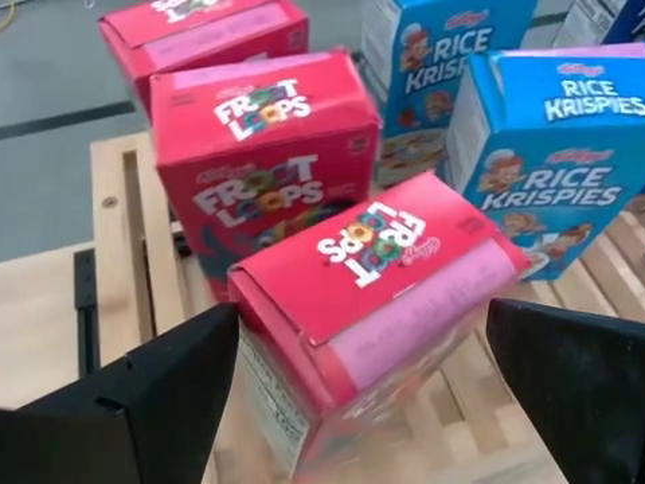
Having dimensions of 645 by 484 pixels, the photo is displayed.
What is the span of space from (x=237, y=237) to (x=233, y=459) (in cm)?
10.4

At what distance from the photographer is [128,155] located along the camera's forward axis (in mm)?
293

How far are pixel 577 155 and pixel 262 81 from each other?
0.113 meters

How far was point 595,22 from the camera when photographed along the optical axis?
9.64 inches

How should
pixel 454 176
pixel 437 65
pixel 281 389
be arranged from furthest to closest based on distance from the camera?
pixel 437 65, pixel 454 176, pixel 281 389

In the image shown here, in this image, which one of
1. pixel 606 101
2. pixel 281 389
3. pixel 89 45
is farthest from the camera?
pixel 89 45

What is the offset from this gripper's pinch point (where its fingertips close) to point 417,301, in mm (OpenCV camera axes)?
(12, -6, -7)

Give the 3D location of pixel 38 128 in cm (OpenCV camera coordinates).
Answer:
(-108.9, -43.4, 165.3)

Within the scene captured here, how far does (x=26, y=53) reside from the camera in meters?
1.925

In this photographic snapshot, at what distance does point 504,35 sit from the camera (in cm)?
20.6

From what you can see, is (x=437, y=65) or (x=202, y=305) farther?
(x=202, y=305)

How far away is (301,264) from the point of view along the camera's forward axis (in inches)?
4.17

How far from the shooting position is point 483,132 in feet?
0.501

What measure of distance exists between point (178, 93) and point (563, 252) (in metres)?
0.192

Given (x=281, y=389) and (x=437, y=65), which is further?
(x=437, y=65)

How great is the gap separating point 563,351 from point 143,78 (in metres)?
0.149

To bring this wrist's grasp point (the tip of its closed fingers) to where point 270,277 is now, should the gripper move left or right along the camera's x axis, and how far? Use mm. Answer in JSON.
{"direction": "left", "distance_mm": 22}

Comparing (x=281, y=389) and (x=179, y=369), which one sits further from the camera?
(x=281, y=389)

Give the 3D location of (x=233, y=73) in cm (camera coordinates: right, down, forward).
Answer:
(-3.0, -5.6, 14.5)

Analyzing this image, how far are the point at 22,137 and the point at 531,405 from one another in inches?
76.78

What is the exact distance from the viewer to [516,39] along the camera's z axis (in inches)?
8.29

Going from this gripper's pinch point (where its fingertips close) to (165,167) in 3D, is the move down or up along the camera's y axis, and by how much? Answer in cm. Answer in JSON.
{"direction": "up", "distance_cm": 4.3}

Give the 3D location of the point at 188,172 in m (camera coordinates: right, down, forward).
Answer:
(-0.042, -0.022, 0.136)

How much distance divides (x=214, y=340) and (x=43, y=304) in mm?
417

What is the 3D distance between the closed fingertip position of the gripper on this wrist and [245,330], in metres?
0.031

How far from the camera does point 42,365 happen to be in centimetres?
38.9

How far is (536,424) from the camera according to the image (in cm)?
8.7
